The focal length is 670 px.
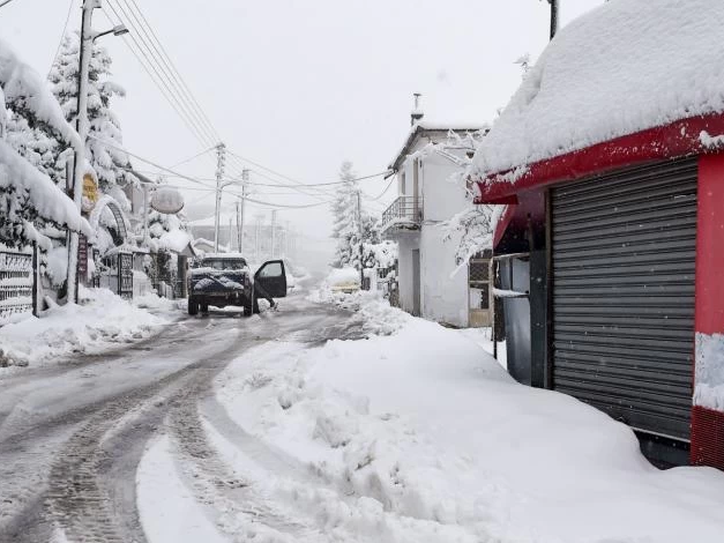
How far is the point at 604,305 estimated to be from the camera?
6.33 m

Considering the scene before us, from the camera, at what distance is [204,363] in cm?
1189

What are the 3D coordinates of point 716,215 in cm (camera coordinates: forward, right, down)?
(475, 266, -42)

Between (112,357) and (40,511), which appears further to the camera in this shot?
(112,357)

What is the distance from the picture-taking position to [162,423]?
7.20 metres

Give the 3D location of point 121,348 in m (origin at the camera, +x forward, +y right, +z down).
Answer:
(14.59, -4.90, 1.57)

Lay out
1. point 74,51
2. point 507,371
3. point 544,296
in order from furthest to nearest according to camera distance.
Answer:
point 74,51, point 507,371, point 544,296

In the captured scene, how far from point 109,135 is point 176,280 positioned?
16057 millimetres

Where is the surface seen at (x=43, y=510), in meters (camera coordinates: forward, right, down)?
(4.56, -2.00, 1.51)

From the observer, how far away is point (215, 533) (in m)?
4.11

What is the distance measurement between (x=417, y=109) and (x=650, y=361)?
31123 millimetres

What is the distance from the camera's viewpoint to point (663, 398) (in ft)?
18.2

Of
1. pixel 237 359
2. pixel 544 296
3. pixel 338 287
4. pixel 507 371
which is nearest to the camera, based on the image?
pixel 544 296

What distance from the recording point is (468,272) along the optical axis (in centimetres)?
2528

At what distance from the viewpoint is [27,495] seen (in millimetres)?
4856

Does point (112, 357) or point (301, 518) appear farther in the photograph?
point (112, 357)

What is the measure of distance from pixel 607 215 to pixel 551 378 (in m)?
2.04

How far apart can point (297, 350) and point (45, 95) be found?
699 cm

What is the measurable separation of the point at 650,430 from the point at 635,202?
6.69 ft

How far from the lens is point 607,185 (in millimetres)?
6213

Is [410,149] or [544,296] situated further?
[410,149]

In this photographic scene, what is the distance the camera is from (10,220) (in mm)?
13898

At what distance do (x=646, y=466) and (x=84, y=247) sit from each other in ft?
70.6
